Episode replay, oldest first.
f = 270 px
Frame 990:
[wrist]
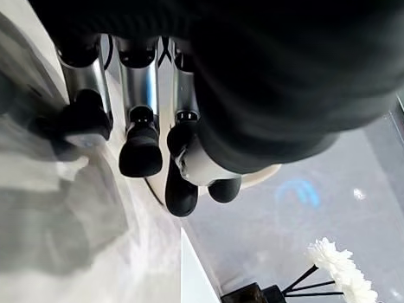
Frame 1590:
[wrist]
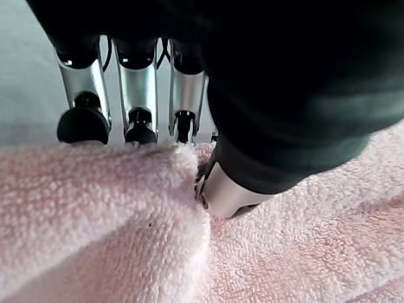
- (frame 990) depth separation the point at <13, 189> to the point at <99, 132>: 42 millimeters
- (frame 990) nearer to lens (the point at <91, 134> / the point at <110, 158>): the point at <91, 134>
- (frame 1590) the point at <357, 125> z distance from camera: 60 millimeters
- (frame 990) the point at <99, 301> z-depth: 82 millimeters
